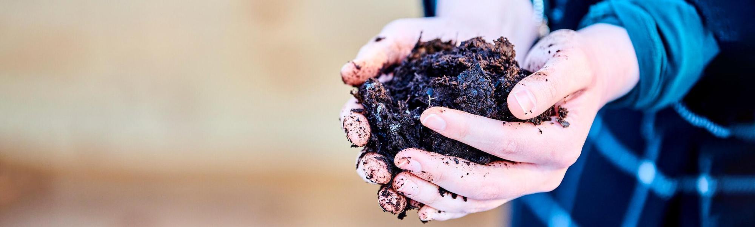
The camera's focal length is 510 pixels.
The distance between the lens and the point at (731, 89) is 32.0 cm.
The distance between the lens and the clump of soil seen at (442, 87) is 29.6 cm.
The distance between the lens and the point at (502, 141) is 25.8 cm.
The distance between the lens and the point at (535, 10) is 39.9 cm.
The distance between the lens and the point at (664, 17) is 31.3 cm.
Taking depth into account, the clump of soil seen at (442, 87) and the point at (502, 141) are 5.4 cm apart.
